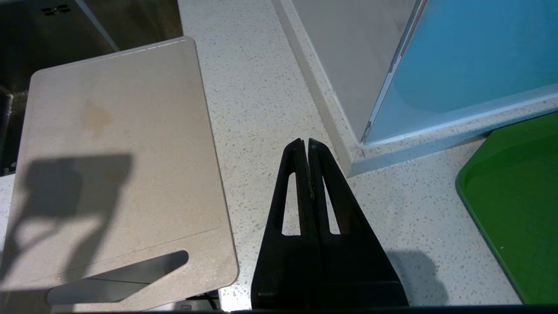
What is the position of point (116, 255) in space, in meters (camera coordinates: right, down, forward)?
(-0.183, 0.111, 0.315)

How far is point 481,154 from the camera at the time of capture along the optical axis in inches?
12.97

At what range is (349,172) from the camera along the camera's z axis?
32.9 centimetres

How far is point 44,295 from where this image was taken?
30.0 cm

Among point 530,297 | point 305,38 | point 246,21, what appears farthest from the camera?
point 246,21

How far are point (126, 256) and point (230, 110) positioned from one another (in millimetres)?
219

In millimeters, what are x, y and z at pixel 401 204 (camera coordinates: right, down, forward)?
(139, 55, 325)

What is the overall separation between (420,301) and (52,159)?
1.555ft

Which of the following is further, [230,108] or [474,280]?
[230,108]

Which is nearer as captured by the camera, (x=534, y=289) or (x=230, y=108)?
(x=534, y=289)

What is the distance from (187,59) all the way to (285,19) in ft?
0.538

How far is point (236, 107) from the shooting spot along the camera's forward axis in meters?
0.398

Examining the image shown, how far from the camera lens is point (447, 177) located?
335 mm

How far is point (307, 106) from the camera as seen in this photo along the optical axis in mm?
392

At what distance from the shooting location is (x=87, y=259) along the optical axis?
0.315 meters

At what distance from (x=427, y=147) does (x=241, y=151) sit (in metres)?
0.224

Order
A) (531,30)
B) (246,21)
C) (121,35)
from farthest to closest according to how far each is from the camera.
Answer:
(121,35) > (246,21) > (531,30)

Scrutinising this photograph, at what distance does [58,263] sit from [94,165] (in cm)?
11.9

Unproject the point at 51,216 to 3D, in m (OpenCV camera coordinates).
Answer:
(-0.276, 0.072, 0.339)

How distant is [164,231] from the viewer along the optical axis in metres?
0.325

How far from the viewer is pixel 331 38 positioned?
0.303 m

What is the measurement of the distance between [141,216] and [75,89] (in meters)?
0.242

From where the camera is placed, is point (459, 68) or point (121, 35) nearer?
point (459, 68)
